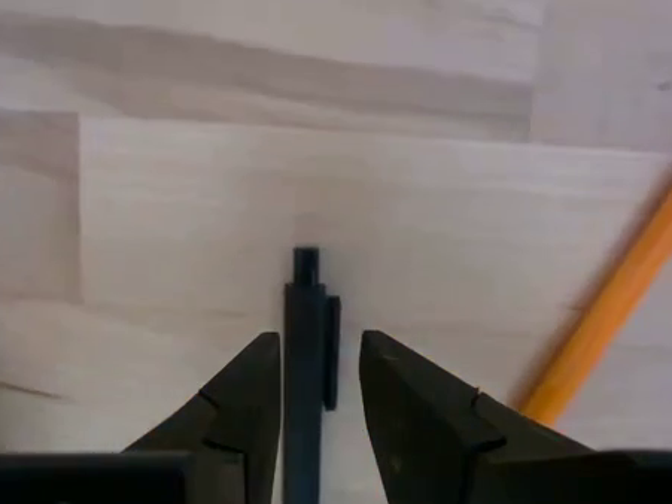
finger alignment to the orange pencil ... 7.5 centimetres right; 1.2 centimetres up
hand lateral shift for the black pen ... 0.2 centimetres left
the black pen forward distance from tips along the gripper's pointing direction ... 1.0 centimetres
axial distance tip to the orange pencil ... 1.0 centimetres
